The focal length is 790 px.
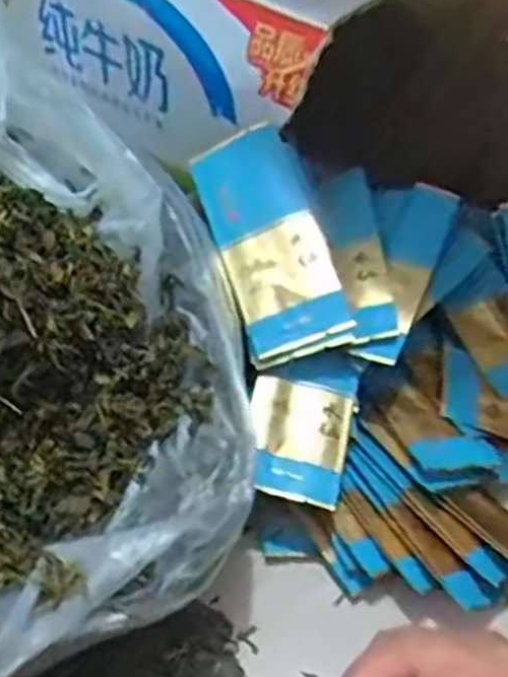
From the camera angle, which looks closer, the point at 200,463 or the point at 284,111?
the point at 200,463

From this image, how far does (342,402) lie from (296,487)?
0.060m

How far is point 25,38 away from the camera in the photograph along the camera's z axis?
1.861ft

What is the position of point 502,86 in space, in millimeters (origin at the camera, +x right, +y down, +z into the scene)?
(175, -177, 601)

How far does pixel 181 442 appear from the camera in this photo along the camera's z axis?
14.41 inches

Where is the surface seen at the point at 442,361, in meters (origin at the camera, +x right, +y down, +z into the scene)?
(0.111, 0.015, 0.482)

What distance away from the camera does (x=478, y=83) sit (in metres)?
0.612

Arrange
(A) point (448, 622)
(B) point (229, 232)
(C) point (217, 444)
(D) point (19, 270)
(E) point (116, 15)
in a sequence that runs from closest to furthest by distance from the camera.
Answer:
(D) point (19, 270), (C) point (217, 444), (A) point (448, 622), (B) point (229, 232), (E) point (116, 15)

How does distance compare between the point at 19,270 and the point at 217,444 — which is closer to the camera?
the point at 19,270

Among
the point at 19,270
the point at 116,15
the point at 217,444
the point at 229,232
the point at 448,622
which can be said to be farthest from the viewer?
the point at 116,15

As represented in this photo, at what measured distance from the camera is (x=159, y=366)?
37.1 cm

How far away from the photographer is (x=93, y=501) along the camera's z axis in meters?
0.350

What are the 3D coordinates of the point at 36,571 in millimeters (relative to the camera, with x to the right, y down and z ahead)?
(-87, 93, 300)

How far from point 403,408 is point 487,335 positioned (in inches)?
3.25

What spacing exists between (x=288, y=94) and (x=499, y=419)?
221mm

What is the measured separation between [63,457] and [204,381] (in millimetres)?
77

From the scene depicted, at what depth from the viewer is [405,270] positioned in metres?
0.464

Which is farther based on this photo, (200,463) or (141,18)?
(141,18)

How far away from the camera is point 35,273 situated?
1.092 ft

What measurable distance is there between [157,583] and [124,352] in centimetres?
10.7

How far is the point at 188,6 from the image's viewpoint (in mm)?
460

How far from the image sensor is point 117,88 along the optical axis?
21.47 inches

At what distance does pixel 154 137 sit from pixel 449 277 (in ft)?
0.717
